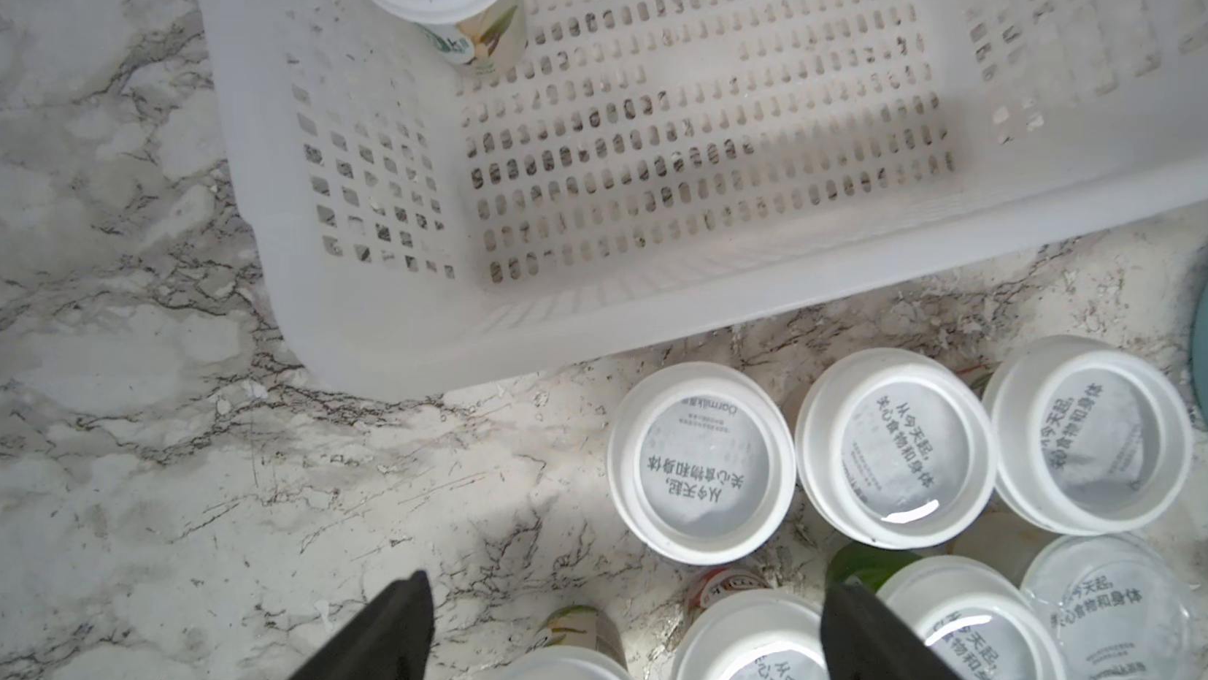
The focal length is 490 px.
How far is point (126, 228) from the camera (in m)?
0.256
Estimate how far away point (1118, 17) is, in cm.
18.2
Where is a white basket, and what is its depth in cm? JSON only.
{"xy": [833, 89], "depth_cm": 26.5}
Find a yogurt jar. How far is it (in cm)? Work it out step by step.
Position in the image: (702, 460)
Endpoints: (607, 463), (795, 463)
Span in the image = 795 − 607 = 188 px
True span ≈ 6.8 cm
Depth = focal length × true span / span in the image = 490 × 6.8 / 188 = 17.7 cm
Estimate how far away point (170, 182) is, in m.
0.259
